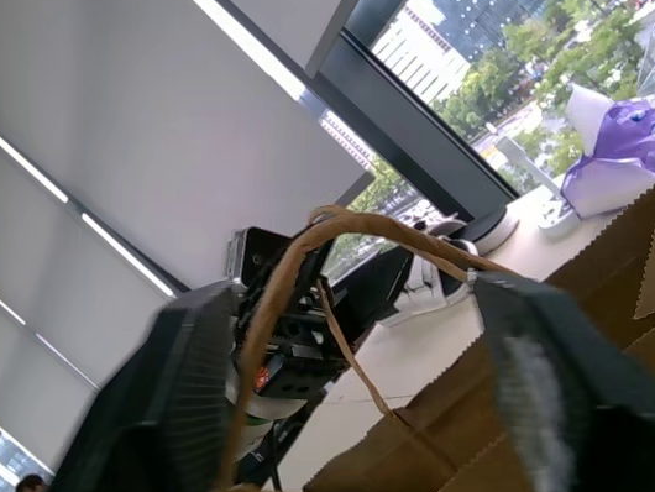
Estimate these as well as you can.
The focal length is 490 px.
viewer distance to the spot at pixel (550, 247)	23 inches
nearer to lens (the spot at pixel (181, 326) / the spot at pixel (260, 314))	the spot at pixel (181, 326)
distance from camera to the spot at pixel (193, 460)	3 inches
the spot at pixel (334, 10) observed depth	37 inches
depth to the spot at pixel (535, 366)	3 inches
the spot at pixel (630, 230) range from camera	7 inches
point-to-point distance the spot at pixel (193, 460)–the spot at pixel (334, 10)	39 inches
